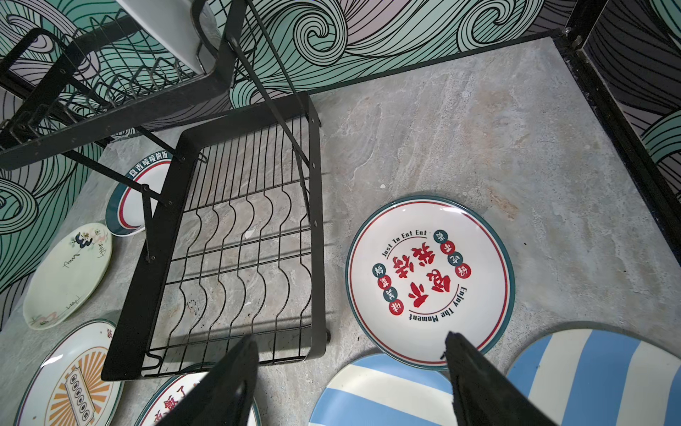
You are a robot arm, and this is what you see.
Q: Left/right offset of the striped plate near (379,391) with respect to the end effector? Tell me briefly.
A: Maybe 36 millimetres right.
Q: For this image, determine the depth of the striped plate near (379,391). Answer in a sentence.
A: The camera is 277 millimetres from the striped plate near (379,391).
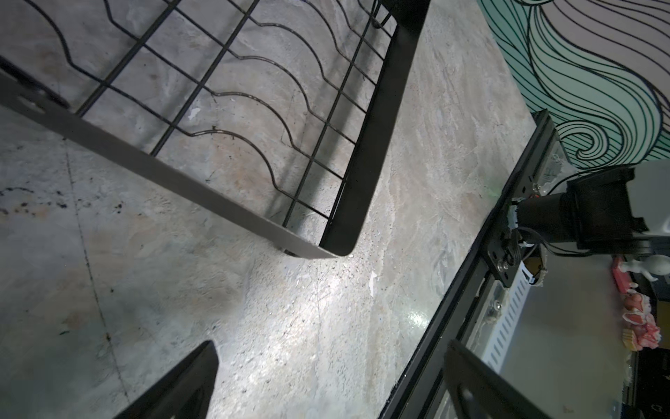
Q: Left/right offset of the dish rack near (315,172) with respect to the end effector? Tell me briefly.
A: Maybe 14 millimetres left.
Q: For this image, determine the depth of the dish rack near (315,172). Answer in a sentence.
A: The camera is 211 millimetres from the dish rack near (315,172).
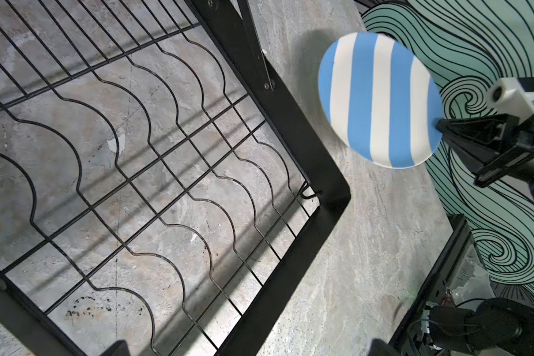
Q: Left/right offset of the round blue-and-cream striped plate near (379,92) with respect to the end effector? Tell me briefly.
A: Maybe 200 millimetres right.
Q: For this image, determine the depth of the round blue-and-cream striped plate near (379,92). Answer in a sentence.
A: The camera is 377 millimetres from the round blue-and-cream striped plate near (379,92).
